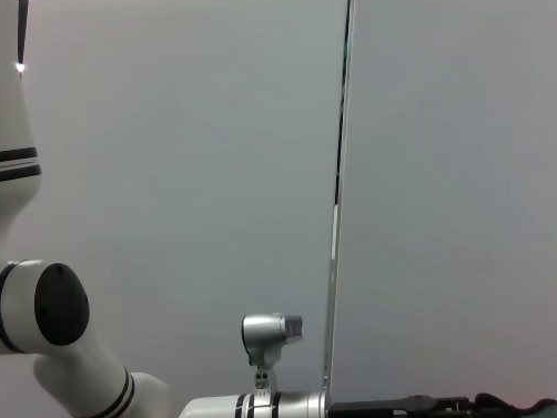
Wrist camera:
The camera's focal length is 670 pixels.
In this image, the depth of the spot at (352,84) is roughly 82 centimeters.
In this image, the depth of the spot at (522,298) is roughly 80 centimeters.
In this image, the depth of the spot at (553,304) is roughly 80 centimeters.
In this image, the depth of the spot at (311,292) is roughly 79 centimeters.
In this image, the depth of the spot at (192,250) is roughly 80 centimeters.
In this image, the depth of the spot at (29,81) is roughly 83 centimeters.
